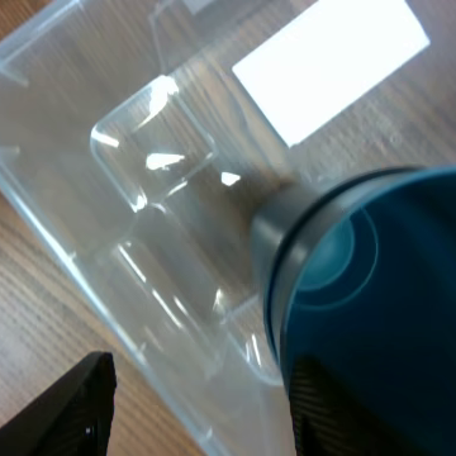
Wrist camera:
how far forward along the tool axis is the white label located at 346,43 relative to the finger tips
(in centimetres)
24.5

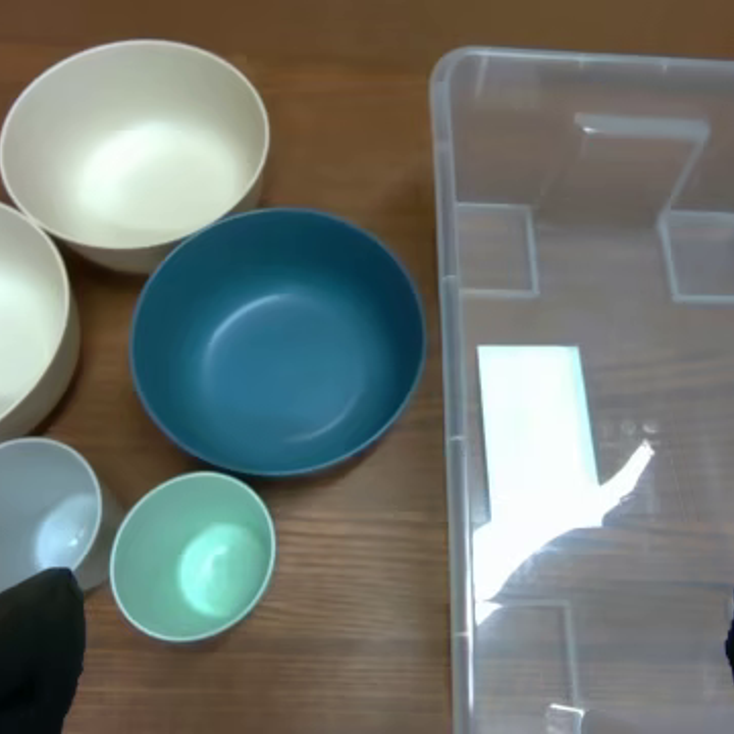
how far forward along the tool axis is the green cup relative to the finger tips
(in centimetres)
23.4

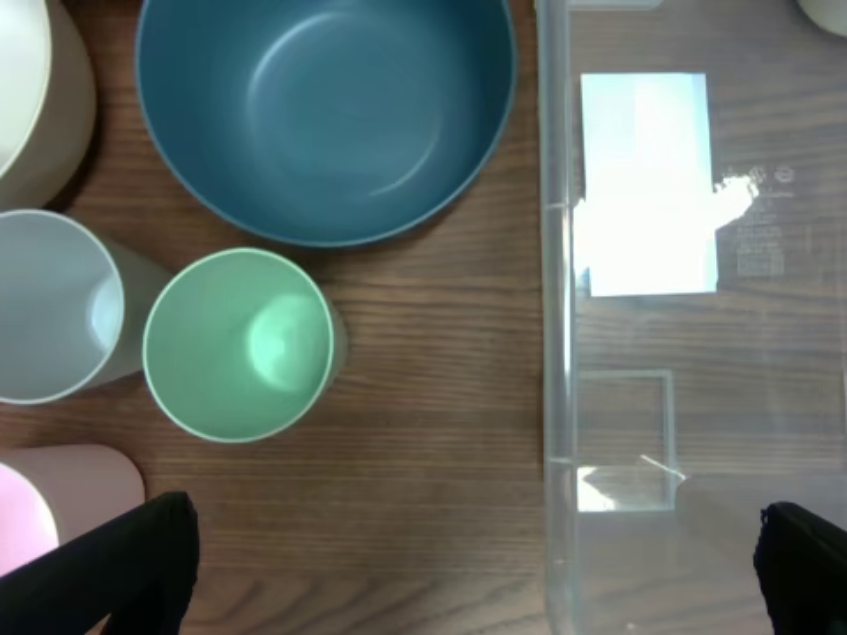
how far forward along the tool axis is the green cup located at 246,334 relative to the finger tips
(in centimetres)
19.7

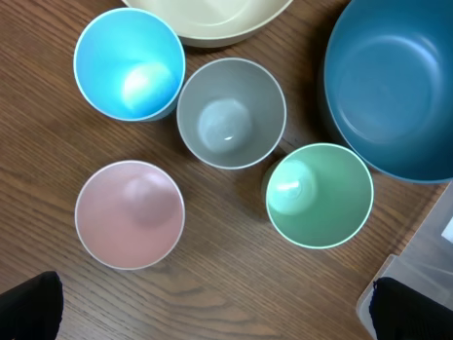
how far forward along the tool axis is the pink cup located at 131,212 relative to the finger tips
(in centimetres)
17.9

